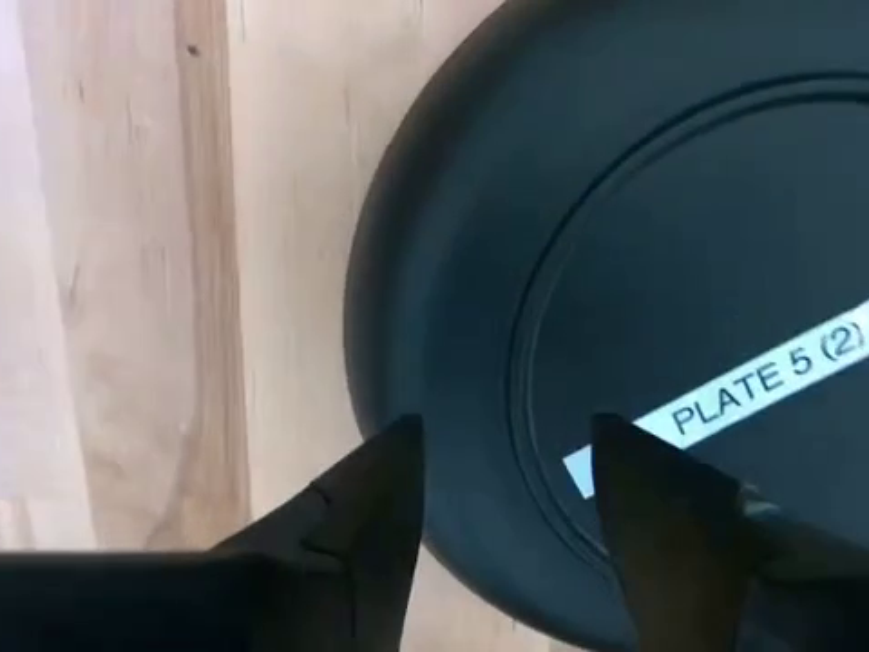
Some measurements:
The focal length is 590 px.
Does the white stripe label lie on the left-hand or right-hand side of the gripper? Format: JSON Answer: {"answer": "right"}
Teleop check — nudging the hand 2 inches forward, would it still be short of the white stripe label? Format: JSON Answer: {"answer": false}
